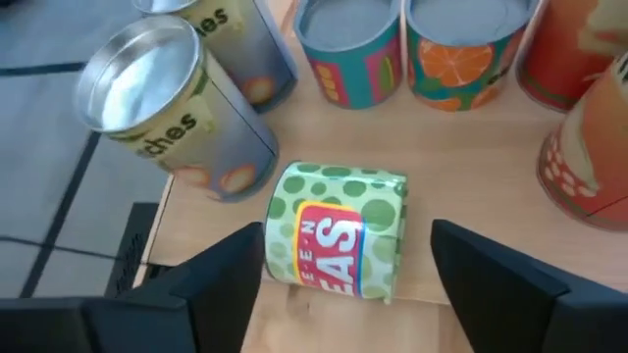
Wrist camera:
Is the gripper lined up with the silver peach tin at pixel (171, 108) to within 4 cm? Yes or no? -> no
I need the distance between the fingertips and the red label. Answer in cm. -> 2.9
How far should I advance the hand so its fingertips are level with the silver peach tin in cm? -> 4.3
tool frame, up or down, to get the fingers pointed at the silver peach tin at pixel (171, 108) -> up
